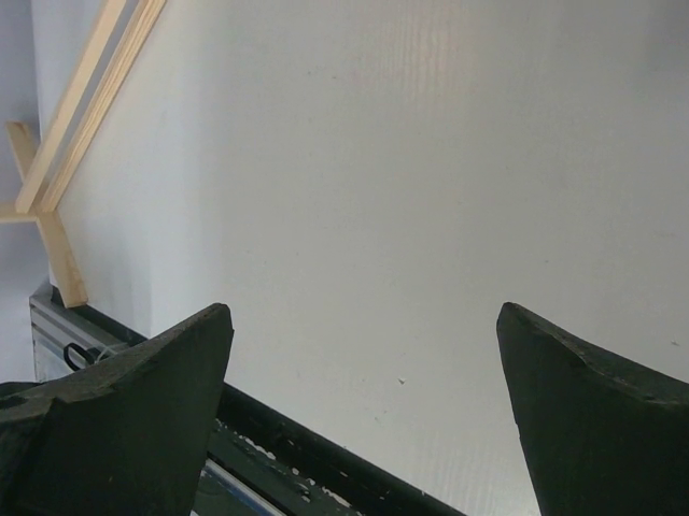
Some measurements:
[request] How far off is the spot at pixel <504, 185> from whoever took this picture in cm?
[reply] I'd say 23.7 cm.
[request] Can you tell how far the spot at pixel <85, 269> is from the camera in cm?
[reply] Roughly 59.0 cm from the viewpoint.
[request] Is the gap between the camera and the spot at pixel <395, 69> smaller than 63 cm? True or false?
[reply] true
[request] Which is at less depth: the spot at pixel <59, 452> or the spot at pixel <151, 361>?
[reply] The spot at pixel <59, 452> is nearer.
